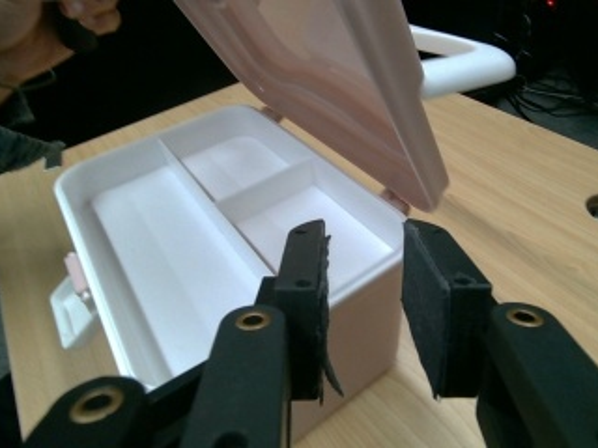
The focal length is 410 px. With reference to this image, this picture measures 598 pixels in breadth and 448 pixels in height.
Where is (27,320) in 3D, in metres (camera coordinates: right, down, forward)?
(-0.241, 0.086, 0.380)

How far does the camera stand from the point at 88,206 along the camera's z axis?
30.9cm

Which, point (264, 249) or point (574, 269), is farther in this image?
point (574, 269)

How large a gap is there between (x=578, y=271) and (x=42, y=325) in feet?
1.538

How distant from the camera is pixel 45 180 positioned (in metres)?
0.546

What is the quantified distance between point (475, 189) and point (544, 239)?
3.56 inches

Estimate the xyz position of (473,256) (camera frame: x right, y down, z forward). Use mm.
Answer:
(159, 30, 358)

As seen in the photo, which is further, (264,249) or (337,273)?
(264,249)

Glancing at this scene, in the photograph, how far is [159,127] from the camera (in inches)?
24.10

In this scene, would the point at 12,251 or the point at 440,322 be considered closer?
the point at 440,322

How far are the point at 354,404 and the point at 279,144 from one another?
19.8cm

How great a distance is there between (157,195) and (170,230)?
1.72 inches

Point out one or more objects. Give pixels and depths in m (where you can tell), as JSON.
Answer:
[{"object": "lid", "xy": [329, 77]}, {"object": "white box", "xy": [219, 232], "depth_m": 0.264}]

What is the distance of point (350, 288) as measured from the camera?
0.195 meters

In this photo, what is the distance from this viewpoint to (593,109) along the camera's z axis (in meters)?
1.654

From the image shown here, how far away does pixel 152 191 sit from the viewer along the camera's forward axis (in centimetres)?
31.4

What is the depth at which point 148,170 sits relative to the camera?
1.078 feet

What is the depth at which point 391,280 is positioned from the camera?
0.706 feet
